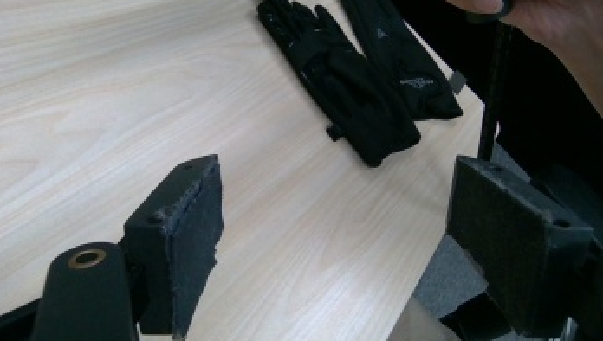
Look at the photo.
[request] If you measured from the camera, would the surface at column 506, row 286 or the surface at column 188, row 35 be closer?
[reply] surface at column 506, row 286
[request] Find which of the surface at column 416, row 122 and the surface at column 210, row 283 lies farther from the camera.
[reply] surface at column 416, row 122
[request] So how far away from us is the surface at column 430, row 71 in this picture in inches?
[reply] 17.1
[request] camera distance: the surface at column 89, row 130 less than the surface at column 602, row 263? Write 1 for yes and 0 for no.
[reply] 0
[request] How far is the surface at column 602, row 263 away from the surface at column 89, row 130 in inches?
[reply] 10.3
